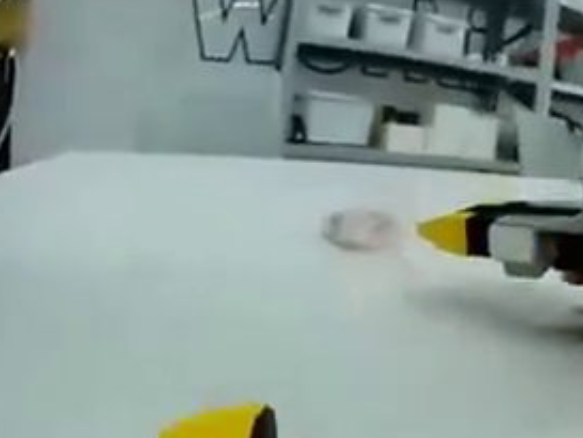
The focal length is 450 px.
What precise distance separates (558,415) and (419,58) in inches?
95.91

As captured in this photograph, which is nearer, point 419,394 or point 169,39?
point 419,394

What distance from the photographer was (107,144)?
260.5cm

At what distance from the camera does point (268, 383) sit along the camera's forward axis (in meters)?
0.198

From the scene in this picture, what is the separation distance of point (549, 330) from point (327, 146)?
2.224 metres

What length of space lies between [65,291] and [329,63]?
2752 mm

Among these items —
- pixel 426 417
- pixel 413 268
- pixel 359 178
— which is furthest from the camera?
pixel 359 178

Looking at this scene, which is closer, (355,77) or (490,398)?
(490,398)

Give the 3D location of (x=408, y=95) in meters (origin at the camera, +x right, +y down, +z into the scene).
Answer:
(0.773, -0.849, 2.946)

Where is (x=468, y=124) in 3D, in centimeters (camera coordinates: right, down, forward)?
(105.1, -57.6, 255.1)

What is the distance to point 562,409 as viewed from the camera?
16.4 centimetres

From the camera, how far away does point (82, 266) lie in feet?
1.078

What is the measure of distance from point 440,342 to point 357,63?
2.816 metres

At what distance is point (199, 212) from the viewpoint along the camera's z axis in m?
0.522

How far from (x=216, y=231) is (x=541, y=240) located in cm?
30.8

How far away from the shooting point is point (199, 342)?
9.12 inches

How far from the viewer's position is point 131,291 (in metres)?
0.291

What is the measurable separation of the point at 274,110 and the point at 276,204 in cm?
120.2

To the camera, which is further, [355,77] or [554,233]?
[355,77]

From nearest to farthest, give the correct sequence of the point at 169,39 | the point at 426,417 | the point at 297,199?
the point at 426,417
the point at 297,199
the point at 169,39

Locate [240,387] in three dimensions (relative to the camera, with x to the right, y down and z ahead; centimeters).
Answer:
(-2.7, 7.4, 19.4)

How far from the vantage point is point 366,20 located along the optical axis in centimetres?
232.5

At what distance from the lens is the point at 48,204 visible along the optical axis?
0.519m
